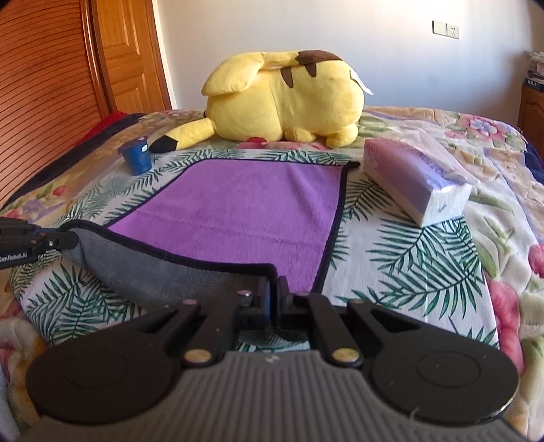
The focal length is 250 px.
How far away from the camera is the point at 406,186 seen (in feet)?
0.905

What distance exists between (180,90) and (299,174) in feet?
5.824

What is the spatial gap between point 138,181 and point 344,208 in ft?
1.253

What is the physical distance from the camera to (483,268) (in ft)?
0.713

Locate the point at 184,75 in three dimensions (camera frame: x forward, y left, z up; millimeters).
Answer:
(1570, 668, 1109)

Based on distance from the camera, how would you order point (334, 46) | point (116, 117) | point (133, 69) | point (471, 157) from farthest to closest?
1. point (133, 69)
2. point (334, 46)
3. point (116, 117)
4. point (471, 157)

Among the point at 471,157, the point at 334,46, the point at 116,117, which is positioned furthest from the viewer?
the point at 334,46

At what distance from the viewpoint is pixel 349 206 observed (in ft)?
1.024

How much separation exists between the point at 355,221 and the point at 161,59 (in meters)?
1.943

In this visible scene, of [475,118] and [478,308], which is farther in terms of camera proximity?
[475,118]

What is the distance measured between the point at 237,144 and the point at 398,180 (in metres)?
0.383

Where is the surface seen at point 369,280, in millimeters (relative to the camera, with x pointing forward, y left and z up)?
(218, -89, -53)

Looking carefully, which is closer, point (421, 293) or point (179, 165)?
point (421, 293)

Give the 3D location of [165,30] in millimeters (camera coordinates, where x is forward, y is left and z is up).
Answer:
(1336, 811, 1444)

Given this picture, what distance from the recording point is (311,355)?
5.6cm

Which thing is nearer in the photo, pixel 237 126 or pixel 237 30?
pixel 237 126

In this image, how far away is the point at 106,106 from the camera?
0.739m

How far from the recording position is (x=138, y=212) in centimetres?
33.5

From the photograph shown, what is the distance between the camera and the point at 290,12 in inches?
43.32

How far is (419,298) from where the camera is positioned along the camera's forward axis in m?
0.195

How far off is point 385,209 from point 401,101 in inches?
52.59

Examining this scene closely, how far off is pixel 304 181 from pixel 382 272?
0.178 m

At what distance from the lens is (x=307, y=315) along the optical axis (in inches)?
3.50
